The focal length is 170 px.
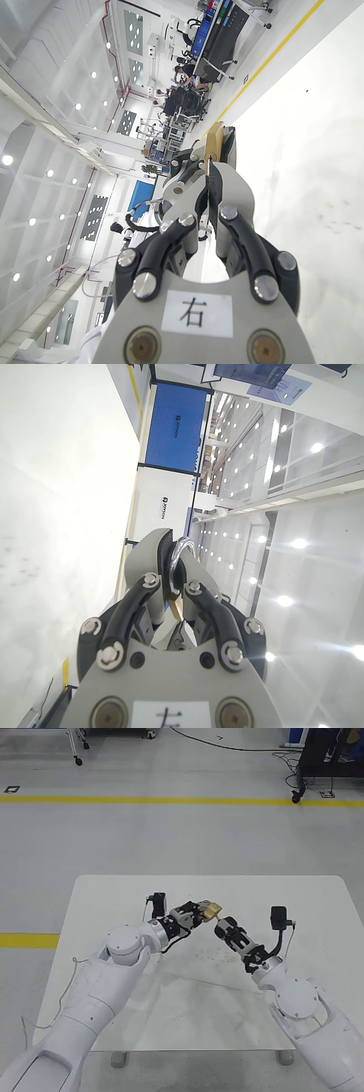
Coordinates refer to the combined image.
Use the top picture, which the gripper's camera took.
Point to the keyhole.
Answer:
[210, 157]

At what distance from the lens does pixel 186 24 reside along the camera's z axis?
2991 mm

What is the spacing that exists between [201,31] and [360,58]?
2959 millimetres

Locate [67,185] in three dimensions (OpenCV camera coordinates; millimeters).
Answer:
(-3349, 104, 5257)

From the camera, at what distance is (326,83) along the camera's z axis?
236 millimetres

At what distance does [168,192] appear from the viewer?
231 millimetres

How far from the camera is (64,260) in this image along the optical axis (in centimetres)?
579.8

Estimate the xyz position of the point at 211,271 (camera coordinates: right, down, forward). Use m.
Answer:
(0.099, 0.285, 0.532)

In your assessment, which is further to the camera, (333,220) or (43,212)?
(43,212)

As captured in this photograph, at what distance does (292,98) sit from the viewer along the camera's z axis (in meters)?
0.31

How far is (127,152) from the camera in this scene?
495.7 cm

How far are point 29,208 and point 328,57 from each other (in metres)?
5.34

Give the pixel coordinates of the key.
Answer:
(212,177)

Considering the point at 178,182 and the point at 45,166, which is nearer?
the point at 178,182

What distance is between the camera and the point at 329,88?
230mm

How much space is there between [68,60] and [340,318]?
17.280 ft

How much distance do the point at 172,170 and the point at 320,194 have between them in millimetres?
215

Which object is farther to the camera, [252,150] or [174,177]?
[252,150]

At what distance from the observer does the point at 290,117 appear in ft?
1.00
